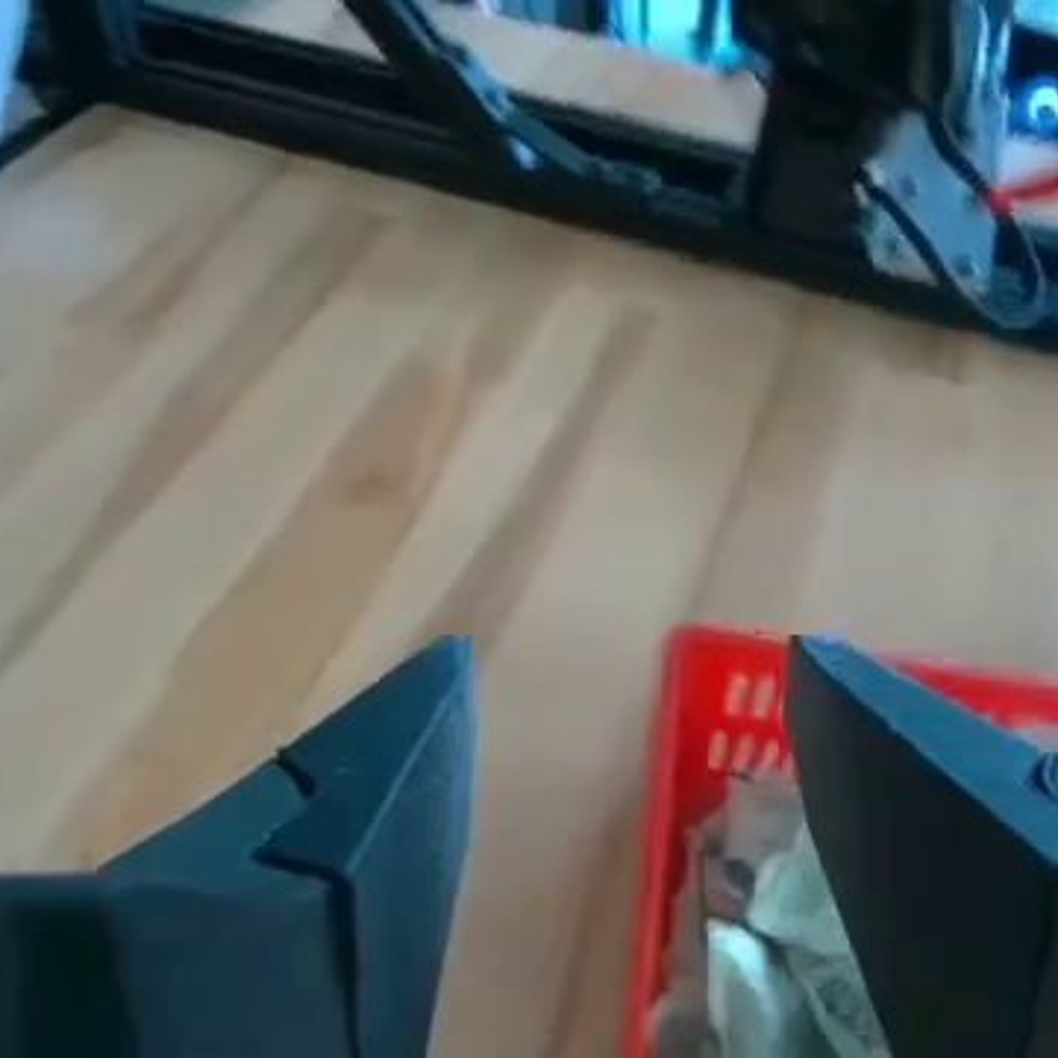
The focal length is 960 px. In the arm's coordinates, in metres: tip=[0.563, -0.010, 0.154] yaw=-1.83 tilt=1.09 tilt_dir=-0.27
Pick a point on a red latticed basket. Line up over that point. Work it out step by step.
Red latticed basket: pixel (721, 700)
Going straight down, the gripper lands at: (589, 1050)
Error right in the picture ~ 0.033 m
Error up in the picture ~ 0.073 m
Picture right, in the arm's axes = (cos(yaw), sin(yaw)) = (cos(-1.83), sin(-1.83)) = (-0.256, -0.967)
Picture up, in the arm's axes = (-sin(yaw), cos(yaw)) = (0.967, -0.256)
Move = error right * picture right + error up * picture up = 0.033 * (-0.256, -0.967) + 0.073 * (0.967, -0.256) = (0.062, -0.051) m
New position = tip + move = (0.563, -0.010) + (0.062, -0.051) = (0.625, -0.061) m
Length of the move = sqrt(0.062**2 + (-0.051)**2) = 0.080 m
Lined up before the move (within 0.02 m)? 0.080 >= 0.02, so no
